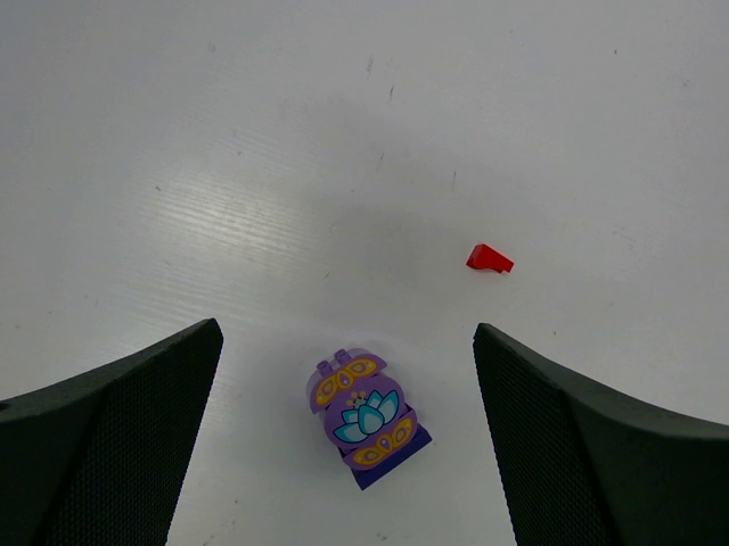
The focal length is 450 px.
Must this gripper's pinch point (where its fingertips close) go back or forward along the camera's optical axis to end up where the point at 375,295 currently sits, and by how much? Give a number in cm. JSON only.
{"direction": "forward", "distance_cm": 20.8}

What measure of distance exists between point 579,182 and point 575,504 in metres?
0.377

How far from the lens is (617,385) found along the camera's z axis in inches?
15.77

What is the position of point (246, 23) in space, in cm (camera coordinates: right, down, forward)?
(-9.0, -19.6, 34.2)

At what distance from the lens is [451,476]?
1.204 feet

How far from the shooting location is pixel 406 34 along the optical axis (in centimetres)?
36.7

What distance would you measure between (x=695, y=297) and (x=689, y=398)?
9.6cm

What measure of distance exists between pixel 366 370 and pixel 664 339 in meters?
0.293

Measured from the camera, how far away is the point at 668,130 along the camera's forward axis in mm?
418

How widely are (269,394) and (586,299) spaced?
285mm

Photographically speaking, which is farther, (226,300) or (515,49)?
(515,49)

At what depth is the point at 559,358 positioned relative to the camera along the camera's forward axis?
0.389 meters

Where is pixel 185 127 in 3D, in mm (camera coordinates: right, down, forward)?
(-133, -111, 331)

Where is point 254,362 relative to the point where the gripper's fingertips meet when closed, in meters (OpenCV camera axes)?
(-0.076, 0.048, 0.188)

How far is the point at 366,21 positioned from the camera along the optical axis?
1.183ft

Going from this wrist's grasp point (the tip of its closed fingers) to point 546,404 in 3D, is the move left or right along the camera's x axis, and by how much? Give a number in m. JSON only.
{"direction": "right", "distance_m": 0.043}

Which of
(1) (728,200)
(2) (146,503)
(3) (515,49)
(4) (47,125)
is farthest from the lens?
(1) (728,200)

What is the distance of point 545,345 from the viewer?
1.269 feet

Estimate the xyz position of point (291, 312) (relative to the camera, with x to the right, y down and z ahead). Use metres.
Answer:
(-0.055, 0.028, 0.344)

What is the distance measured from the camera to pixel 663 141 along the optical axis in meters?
0.417

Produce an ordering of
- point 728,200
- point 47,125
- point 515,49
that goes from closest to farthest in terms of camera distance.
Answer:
1. point 47,125
2. point 515,49
3. point 728,200

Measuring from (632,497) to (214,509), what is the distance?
0.337 meters

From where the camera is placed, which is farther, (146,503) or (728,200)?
(728,200)

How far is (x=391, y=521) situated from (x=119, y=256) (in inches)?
11.53

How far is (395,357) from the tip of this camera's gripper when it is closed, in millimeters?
218

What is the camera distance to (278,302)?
1.122 feet
